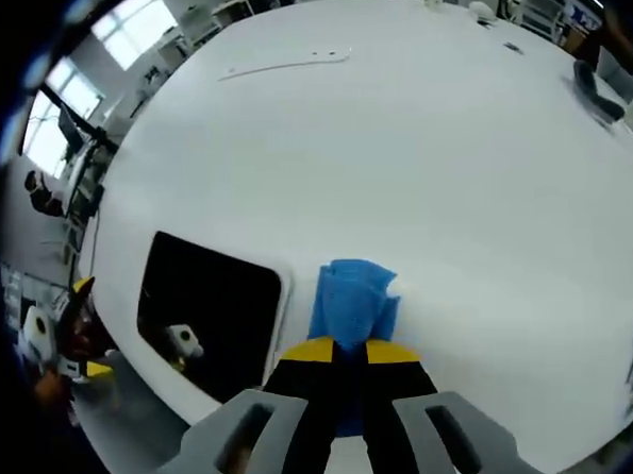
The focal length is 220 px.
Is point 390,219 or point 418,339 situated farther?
point 390,219

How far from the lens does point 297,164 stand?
0.24 m

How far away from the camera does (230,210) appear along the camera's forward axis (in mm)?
244

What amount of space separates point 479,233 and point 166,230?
0.38 metres

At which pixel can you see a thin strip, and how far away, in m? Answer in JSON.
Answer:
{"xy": [285, 63], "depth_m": 0.326}

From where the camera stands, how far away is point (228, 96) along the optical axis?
0.34m

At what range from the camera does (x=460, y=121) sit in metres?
0.20

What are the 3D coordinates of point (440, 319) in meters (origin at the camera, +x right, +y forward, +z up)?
(0.101, 0.156, -0.069)

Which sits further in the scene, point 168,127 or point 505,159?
point 168,127

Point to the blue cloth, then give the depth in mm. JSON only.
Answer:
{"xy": [352, 300], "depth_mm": 101}

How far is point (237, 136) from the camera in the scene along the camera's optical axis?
0.928 feet

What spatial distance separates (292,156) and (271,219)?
7.7 cm

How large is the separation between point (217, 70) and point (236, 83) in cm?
16.5

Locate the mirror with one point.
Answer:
(205, 309)

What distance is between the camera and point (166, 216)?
0.28 meters

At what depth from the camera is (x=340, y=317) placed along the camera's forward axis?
0.329 feet

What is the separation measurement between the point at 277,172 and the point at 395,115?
6.04 inches

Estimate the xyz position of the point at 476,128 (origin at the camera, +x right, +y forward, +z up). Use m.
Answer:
(0.185, 0.193, 0.132)

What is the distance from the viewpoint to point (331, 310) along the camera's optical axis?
0.341 feet

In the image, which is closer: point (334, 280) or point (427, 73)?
point (334, 280)
